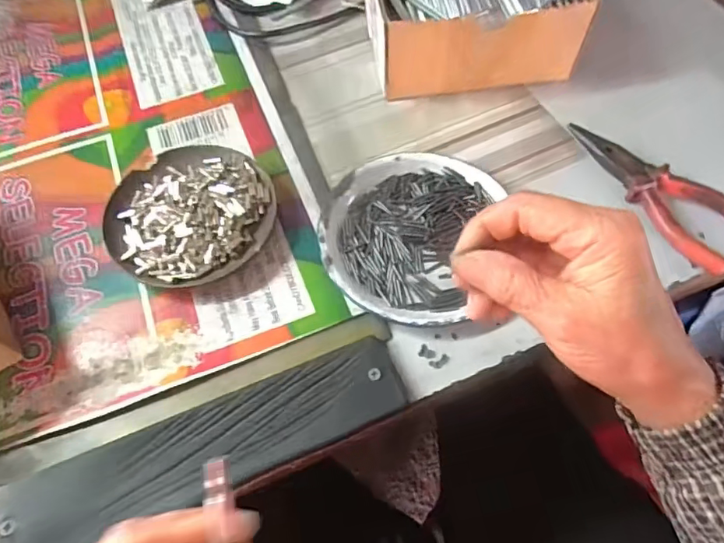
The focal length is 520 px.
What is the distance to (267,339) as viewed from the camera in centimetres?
32.7

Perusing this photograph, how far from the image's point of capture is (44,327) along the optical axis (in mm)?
337

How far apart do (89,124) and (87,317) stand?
0.576 feet

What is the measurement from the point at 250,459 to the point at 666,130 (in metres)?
0.391

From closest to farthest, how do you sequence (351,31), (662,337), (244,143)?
1. (662,337)
2. (244,143)
3. (351,31)

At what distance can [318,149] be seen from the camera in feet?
1.331

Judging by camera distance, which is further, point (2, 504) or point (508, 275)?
point (2, 504)

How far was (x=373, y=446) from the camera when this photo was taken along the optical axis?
967 millimetres

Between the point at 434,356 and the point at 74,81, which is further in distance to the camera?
the point at 74,81

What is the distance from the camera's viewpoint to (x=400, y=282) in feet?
1.126

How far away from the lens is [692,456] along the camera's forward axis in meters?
0.234

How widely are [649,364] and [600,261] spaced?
0.048m

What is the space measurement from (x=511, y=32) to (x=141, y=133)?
29.5cm

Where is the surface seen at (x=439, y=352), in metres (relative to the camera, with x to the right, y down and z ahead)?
(0.048, 0.050, 0.325)

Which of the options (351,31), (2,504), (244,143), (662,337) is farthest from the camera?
(351,31)

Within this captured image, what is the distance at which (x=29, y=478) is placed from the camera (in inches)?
11.38

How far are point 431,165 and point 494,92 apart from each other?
0.103 metres

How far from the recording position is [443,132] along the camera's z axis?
0.412m

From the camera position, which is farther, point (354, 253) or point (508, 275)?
point (354, 253)

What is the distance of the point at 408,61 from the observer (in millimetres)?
396

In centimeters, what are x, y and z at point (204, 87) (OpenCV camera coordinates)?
(-13.3, -15.5, 43.9)

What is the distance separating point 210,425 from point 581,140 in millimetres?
330

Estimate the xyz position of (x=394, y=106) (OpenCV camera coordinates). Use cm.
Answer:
(2.7, -13.6, 42.7)
